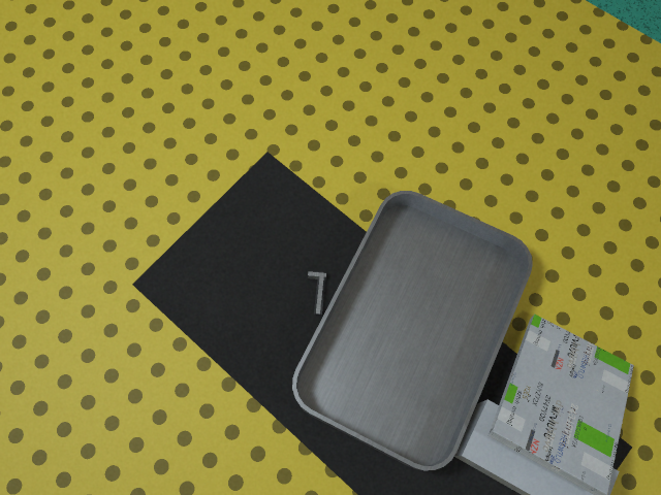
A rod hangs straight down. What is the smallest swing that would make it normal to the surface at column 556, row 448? 21 degrees.
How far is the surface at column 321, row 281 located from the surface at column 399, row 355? 11.1 cm.
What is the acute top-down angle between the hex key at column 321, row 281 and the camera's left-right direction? 84 degrees.
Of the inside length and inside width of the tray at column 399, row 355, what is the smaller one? 16.0 cm.
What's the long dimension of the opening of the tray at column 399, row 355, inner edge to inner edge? 24.5 cm.
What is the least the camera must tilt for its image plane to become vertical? 71 degrees.
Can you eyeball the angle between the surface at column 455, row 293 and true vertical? 90 degrees.
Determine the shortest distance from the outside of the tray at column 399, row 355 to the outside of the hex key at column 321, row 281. 0.5 cm.
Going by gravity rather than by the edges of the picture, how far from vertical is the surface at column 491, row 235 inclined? 1 degree.
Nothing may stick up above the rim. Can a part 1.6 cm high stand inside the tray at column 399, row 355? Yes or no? Yes.
